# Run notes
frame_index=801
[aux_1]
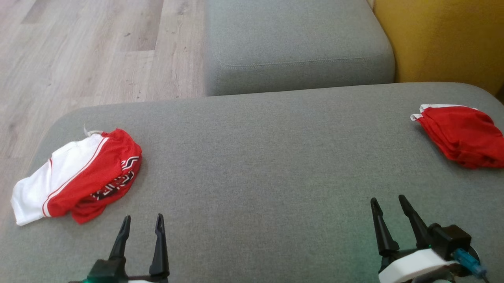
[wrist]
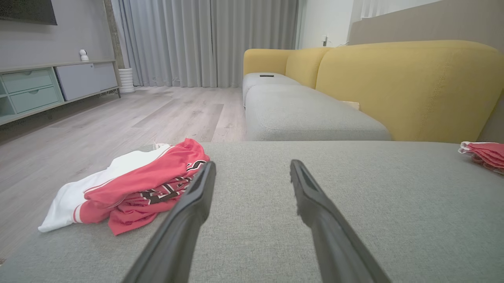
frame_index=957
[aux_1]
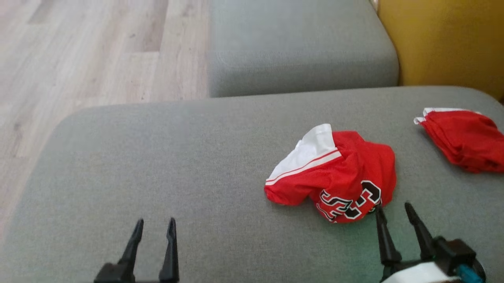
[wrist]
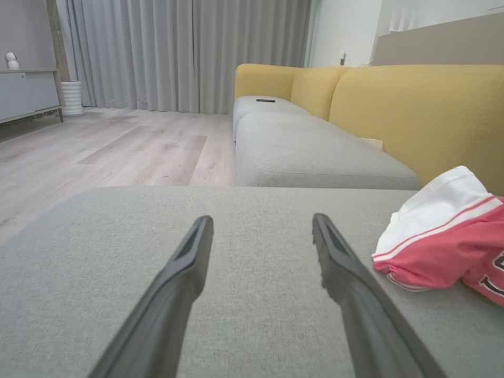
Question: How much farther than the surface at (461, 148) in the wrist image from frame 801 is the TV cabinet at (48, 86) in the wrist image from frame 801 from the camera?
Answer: About 117 centimeters

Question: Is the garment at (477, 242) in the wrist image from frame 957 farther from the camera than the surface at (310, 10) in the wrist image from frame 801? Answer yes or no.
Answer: No

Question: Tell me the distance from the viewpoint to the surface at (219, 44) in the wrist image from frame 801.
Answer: About 351 centimeters

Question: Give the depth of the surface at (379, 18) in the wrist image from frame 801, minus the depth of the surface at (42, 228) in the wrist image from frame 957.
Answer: 97 centimeters

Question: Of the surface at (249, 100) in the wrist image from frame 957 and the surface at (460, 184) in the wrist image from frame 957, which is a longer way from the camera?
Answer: The surface at (249, 100) in the wrist image from frame 957

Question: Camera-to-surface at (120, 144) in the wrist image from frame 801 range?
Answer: About 135 centimeters

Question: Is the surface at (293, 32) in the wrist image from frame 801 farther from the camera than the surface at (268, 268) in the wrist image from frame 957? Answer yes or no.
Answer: Yes

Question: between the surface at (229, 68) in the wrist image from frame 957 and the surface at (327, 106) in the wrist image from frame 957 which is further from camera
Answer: The surface at (229, 68) in the wrist image from frame 957

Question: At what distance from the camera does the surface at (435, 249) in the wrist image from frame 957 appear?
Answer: About 25 centimeters

